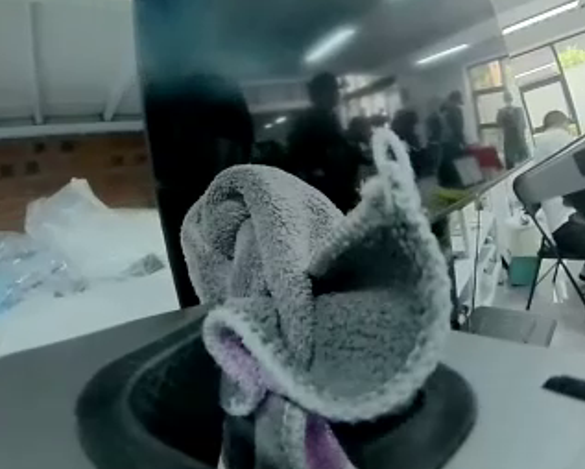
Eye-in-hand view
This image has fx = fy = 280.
the depth at the surface at [157, 78]? The distance between the lens and the surface at [157, 78] is 18.9 cm.
Can you tell how far the surface at [513, 126] is from the camera? The camera is separated from the surface at [513, 126] by 62.4 cm.
If I'm looking through this camera, how far away is the surface at [250, 45]? The surface at [250, 45] appears at a camera distance of 22.7 cm.
Which object has the greater depth, the surface at [495, 150] or the surface at [192, 96]? Of the surface at [495, 150] and the surface at [192, 96], the one sitting further away is the surface at [495, 150].
How far is the surface at [397, 19] from me, looking through this camera? From where the picture was taken, the surface at [397, 19] is about 34.4 cm away.
Say how far the surface at [513, 126] is from the surface at [495, 150]. Between the surface at [513, 126] and the surface at [495, 150], the distance is 20.1 cm.
